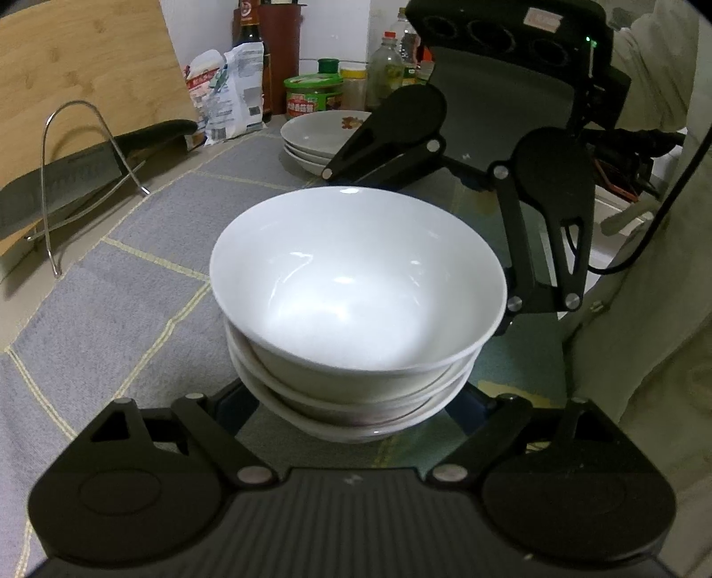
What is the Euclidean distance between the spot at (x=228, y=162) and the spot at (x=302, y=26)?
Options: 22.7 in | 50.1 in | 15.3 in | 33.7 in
15.3 in
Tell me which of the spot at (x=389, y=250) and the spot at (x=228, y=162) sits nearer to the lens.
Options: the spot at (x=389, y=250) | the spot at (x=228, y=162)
the spot at (x=389, y=250)
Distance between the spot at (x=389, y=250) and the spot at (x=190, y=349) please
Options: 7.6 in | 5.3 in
5.3 in
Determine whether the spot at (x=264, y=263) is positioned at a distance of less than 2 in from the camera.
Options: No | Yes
No
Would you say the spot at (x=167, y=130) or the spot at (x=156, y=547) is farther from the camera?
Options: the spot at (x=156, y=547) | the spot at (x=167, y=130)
the spot at (x=167, y=130)
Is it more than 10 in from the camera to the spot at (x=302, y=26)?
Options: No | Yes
Yes
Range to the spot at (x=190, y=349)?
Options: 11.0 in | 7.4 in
7.4 in
